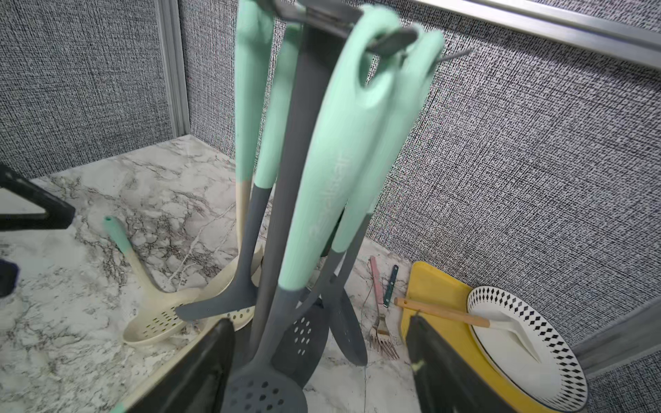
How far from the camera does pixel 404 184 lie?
0.54m

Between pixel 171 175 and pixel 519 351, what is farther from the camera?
pixel 171 175

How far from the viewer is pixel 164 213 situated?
523mm

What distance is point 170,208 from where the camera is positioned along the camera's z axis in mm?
538

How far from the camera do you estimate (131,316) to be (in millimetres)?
360

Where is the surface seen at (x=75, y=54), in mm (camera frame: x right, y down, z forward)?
(-572, -315, 534)

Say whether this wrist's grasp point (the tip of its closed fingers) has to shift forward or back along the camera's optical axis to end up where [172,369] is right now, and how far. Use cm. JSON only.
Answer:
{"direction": "back", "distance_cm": 2.7}

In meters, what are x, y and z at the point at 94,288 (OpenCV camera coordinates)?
(-0.373, 0.134, 0.377)

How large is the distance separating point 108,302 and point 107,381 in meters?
0.11

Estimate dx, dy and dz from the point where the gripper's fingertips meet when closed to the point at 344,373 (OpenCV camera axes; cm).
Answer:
(3.4, 20.7, 27.3)

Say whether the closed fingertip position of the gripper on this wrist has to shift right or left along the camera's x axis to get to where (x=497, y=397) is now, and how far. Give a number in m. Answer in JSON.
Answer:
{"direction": "right", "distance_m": 0.044}

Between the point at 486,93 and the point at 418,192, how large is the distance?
0.21 meters

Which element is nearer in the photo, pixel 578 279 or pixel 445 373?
pixel 445 373

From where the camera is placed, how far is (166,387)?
62 mm

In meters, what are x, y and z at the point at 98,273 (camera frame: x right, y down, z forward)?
(-0.384, 0.116, 0.396)

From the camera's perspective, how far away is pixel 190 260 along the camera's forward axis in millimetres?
455

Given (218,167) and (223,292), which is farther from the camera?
(218,167)

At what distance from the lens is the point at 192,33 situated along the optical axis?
0.65m

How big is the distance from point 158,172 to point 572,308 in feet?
3.29

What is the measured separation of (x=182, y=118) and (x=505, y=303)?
103.2 cm

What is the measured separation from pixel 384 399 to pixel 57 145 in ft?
2.92

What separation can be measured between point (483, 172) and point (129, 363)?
65.3 cm

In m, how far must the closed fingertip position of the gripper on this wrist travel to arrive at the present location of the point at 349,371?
0.35

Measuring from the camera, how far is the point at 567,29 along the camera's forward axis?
0.31 meters

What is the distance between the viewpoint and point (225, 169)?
70.0cm

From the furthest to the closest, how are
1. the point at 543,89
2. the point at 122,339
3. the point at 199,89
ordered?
the point at 199,89, the point at 543,89, the point at 122,339

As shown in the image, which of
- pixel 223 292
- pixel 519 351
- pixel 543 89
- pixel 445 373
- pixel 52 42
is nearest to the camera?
pixel 445 373
